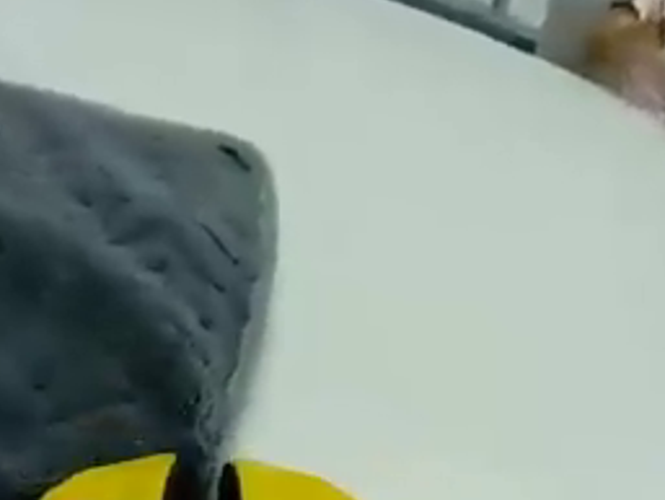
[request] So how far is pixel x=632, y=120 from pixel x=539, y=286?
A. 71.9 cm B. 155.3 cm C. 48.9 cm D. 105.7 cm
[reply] A. 71.9 cm
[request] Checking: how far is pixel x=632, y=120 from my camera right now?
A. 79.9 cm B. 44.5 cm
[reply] A. 79.9 cm
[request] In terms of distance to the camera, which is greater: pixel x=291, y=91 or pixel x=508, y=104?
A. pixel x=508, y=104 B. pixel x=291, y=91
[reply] A. pixel x=508, y=104
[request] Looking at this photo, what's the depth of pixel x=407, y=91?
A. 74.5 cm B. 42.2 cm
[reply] B. 42.2 cm
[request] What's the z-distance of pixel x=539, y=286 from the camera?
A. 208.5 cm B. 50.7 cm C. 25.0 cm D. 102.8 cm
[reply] C. 25.0 cm
